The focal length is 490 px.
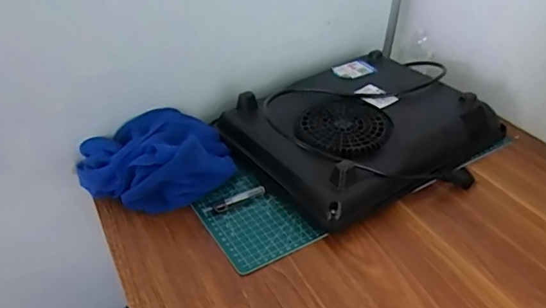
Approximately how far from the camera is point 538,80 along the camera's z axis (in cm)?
73.7

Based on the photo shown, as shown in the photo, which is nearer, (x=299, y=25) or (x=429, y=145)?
(x=429, y=145)

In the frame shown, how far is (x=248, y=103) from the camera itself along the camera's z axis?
707 millimetres

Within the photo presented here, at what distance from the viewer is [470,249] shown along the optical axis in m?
0.55

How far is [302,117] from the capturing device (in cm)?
67.0

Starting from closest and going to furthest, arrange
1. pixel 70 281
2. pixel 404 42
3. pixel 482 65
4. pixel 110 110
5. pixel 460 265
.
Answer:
pixel 460 265 < pixel 110 110 < pixel 482 65 < pixel 404 42 < pixel 70 281

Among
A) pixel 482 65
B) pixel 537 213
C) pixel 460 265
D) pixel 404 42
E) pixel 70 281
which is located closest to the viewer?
pixel 460 265

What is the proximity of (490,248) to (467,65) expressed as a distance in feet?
1.23

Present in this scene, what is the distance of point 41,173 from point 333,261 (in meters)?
0.58

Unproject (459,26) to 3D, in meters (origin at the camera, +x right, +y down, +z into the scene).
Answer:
(0.315, -0.216, 0.823)

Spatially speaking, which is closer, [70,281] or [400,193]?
[400,193]

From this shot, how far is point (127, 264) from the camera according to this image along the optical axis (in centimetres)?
56.5

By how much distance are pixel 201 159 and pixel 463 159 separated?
356mm

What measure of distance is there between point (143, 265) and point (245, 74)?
1.295 ft

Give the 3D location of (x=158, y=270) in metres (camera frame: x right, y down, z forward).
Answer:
(-0.125, 0.126, 0.530)

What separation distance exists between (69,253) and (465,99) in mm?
913

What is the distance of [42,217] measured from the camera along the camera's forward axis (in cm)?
100.8

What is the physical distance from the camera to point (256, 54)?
2.625ft

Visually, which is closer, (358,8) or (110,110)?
(110,110)

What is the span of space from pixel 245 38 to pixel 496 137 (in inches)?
15.60

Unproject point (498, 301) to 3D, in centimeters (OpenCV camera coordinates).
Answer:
(22.9, 15.0, 49.5)

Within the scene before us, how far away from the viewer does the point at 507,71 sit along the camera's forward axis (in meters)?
0.77

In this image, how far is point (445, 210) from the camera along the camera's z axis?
609 mm
